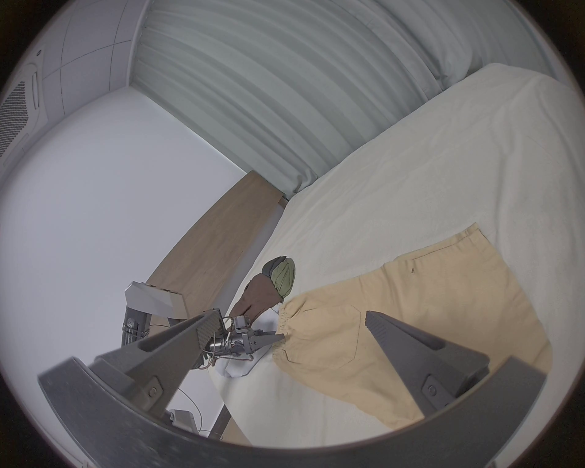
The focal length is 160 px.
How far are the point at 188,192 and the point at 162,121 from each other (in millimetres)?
923

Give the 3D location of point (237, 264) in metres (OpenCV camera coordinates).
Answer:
(-0.375, 0.208, 1.040)

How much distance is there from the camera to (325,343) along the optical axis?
25.7 cm

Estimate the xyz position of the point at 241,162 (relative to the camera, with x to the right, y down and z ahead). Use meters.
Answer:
(-0.469, -0.660, 1.367)

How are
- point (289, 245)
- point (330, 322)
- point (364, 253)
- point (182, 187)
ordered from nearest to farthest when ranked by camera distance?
point (330, 322) < point (364, 253) < point (289, 245) < point (182, 187)

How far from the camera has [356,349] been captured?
0.700ft

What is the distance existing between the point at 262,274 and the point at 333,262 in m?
0.349

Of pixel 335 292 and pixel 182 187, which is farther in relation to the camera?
pixel 182 187

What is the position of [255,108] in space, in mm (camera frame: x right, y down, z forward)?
(-281, -950, 995)

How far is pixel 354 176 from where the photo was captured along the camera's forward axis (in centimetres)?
72.6

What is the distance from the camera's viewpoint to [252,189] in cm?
134.5

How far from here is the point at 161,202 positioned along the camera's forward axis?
92.3 cm

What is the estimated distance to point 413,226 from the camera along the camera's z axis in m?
0.293

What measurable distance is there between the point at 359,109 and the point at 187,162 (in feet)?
4.512

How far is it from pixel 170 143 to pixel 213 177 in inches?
21.39

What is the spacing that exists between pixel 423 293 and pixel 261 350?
0.435m

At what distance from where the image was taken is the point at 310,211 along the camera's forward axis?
0.868 m

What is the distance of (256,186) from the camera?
1387mm

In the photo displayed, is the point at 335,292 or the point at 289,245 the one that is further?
the point at 289,245

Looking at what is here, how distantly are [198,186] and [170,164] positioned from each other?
0.327 metres

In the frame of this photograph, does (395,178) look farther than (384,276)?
Yes

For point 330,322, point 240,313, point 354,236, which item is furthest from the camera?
point 240,313

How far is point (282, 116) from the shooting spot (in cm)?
101.0
